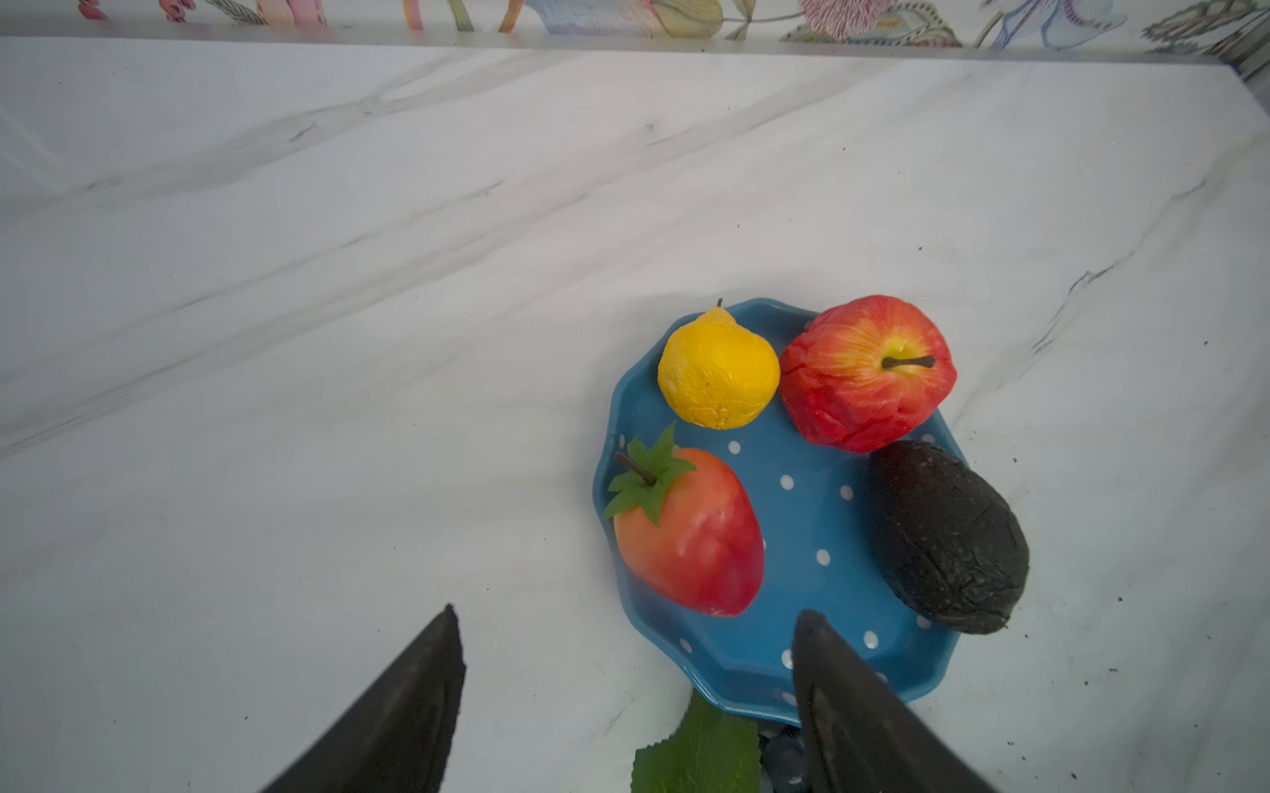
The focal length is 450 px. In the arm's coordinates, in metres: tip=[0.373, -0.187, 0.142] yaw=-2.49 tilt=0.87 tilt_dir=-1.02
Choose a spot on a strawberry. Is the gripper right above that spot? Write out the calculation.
Strawberry: at (688, 532)
Spot straight below the gripper: (599, 607)
Offset right in the picture: about 0.031 m
Offset up in the picture: about 0.027 m
Picture right, in the arm's axes = (cos(yaw), sin(yaw)) = (cos(-2.49), sin(-2.49)) = (-0.795, -0.606)
Picture up, in the arm's axes = (-sin(yaw), cos(yaw)) = (0.606, -0.795)
Move = offset right * picture right + offset up * picture up = 0.031 * (-0.795, -0.606) + 0.027 * (0.606, -0.795) = (-0.008, -0.040) m
New position = tip + move = (0.373, -0.187) + (-0.008, -0.040) = (0.365, -0.227) m
Distance to move = sqrt((-0.008)^2 + (-0.040)^2) = 0.041 m
Lined up (within 0.02 m)? 0.041 >= 0.02, so no
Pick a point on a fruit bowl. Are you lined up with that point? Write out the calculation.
Fruit bowl: at (757, 651)
Spot straight below the gripper: (599, 607)
Offset right in the picture: about 0.073 m
Offset up in the picture: about -0.018 m
Picture right, in the arm's axes = (cos(yaw), sin(yaw)) = (cos(-2.49), sin(-2.49)) = (-0.795, -0.606)
Picture up, in the arm's axes = (-sin(yaw), cos(yaw)) = (0.606, -0.795)
Move = offset right * picture right + offset up * picture up = 0.073 * (-0.795, -0.606) + (-0.018) * (0.606, -0.795) = (-0.069, -0.030) m
New position = tip + move = (0.373, -0.187) + (-0.069, -0.030) = (0.304, -0.217) m
Distance to move = sqrt((-0.069)^2 + (-0.030)^2) = 0.075 m
Lined up (within 0.02 m)? 0.075 >= 0.02, so no
